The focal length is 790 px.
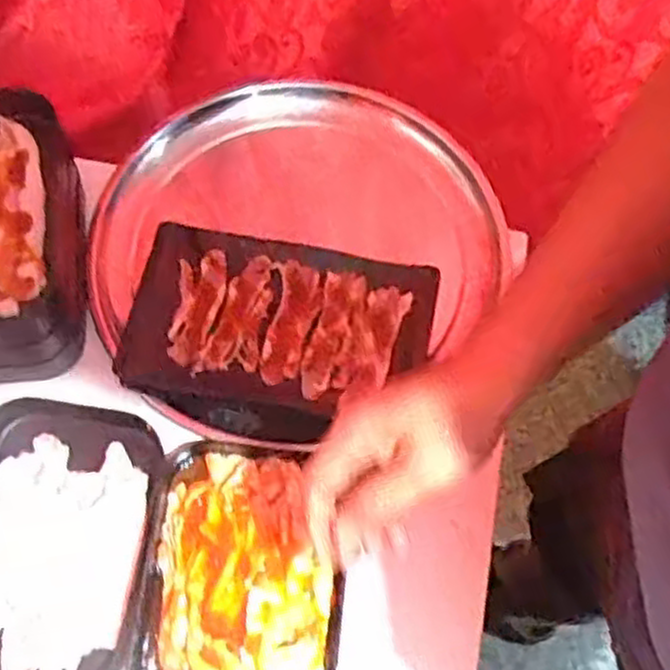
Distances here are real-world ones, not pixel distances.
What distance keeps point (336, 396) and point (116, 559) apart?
21.5cm

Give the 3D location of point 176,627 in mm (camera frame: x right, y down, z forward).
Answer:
(-119, 219, 568)

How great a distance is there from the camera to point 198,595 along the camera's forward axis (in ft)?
1.900

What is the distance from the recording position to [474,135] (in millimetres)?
1028

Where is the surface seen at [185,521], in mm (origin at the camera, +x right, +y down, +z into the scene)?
(-118, 147, 604)

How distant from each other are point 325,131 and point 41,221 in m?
0.294

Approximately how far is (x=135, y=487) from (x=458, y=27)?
1.968 feet

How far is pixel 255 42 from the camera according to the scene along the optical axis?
0.851m

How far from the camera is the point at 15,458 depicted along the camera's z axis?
2.063 ft

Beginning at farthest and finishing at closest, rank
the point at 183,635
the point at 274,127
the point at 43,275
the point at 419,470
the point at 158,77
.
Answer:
1. the point at 158,77
2. the point at 274,127
3. the point at 43,275
4. the point at 183,635
5. the point at 419,470

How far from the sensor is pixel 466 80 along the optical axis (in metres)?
0.961

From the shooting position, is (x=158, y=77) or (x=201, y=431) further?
(x=158, y=77)

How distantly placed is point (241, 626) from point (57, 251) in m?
0.339

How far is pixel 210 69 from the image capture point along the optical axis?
0.879 meters

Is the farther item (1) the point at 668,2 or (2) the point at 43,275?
(1) the point at 668,2

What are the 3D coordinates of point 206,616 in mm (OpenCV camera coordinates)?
(-97, 212, 574)

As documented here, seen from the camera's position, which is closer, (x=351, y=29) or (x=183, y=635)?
(x=183, y=635)

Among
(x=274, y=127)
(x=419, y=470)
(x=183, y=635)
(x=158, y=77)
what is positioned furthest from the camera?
(x=158, y=77)

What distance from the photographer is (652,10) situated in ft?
2.788

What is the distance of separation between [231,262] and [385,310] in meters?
0.137

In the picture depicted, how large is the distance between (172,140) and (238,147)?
0.067 metres

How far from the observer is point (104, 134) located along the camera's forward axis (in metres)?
0.916

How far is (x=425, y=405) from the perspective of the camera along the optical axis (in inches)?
17.22
